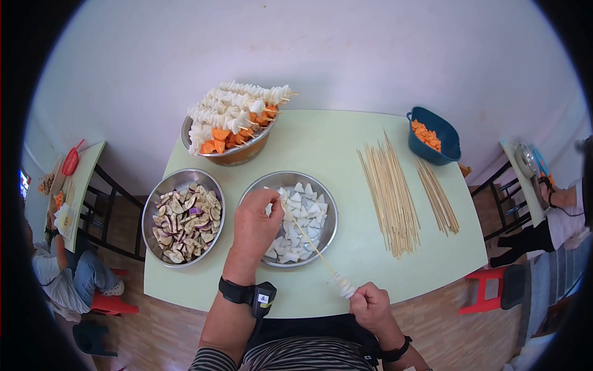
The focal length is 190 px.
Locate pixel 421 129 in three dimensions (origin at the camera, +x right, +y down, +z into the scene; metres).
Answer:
(0.382, -0.182, 0.550)

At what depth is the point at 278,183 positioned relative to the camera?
0.453 m

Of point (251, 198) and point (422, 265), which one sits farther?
point (422, 265)

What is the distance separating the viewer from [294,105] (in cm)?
52.2

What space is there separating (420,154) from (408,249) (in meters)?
0.308

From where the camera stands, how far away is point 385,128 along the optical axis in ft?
1.917

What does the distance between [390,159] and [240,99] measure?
429 millimetres

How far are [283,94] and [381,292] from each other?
0.451m

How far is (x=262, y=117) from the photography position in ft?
1.350

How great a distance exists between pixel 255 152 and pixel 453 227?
58.3cm

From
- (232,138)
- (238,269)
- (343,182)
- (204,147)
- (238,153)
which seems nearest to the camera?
(238,269)

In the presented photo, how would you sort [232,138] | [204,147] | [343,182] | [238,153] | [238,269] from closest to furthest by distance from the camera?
[238,269] → [204,147] → [232,138] → [238,153] → [343,182]

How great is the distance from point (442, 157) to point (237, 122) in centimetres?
56.6

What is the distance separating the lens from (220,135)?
341 millimetres

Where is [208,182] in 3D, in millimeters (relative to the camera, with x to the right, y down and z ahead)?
(-262, -2, 446)

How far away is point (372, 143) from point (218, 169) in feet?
1.476

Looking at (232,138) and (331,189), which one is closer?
(232,138)

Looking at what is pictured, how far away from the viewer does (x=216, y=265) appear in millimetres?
375

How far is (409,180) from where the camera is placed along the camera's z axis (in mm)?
493

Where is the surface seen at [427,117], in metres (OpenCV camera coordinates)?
(0.415, -0.232, 0.547)

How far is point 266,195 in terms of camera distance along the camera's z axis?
0.300m

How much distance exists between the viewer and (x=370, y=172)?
49.4 centimetres

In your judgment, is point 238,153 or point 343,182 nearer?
point 238,153
